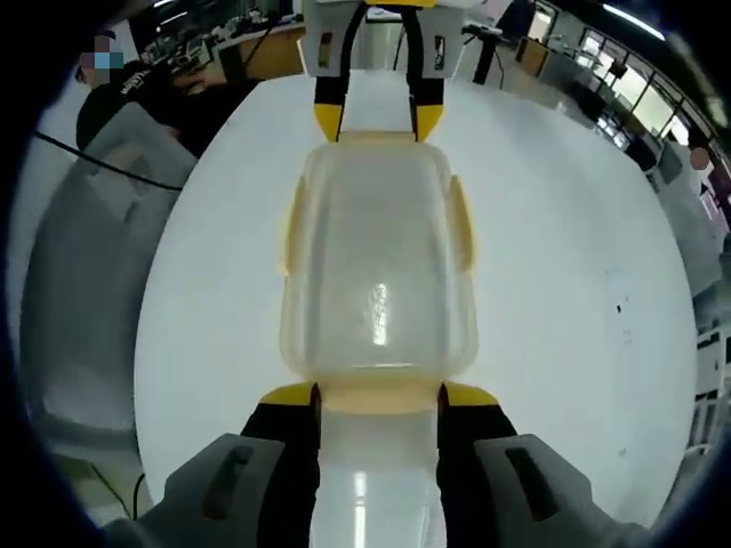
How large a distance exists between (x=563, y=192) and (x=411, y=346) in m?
0.31

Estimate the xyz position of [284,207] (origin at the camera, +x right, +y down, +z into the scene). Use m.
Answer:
(-0.090, -0.072, 0.225)

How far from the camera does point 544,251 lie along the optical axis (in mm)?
213

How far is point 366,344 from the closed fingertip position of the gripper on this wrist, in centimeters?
4.0

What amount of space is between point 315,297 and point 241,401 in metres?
0.11

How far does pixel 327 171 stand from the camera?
0.20m

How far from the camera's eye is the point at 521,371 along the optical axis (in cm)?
17.0

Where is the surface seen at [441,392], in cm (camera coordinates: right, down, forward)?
(3.0, 5.0, 9.6)

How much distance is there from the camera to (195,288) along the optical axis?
19.2 cm

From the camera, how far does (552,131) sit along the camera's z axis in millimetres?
322

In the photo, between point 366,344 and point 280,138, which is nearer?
point 366,344

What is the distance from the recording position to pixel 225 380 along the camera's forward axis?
164 millimetres

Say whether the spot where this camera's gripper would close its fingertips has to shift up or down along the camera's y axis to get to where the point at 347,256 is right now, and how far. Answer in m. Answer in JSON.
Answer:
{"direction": "up", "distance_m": 0.072}

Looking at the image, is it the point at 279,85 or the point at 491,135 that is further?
the point at 279,85

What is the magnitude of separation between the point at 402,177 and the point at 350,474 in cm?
25.0

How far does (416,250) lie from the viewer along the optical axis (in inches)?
7.09

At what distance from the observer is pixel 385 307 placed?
0.17 m

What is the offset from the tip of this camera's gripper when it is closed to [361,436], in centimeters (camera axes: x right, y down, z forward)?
(-2.1, 6.4, 2.6)

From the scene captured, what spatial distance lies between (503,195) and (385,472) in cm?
29.7

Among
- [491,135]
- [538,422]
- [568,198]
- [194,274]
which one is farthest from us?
[491,135]

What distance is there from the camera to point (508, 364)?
0.17m

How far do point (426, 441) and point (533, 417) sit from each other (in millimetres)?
102

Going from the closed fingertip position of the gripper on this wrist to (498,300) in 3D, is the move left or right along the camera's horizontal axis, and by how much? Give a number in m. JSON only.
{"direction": "right", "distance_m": 0.098}

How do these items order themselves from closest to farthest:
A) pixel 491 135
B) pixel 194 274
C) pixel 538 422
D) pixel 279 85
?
pixel 538 422 < pixel 194 274 < pixel 491 135 < pixel 279 85

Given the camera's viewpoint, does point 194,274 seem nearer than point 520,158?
Yes

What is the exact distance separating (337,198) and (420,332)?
126mm

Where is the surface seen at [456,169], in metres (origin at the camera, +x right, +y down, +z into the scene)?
(0.095, -0.127, 0.249)
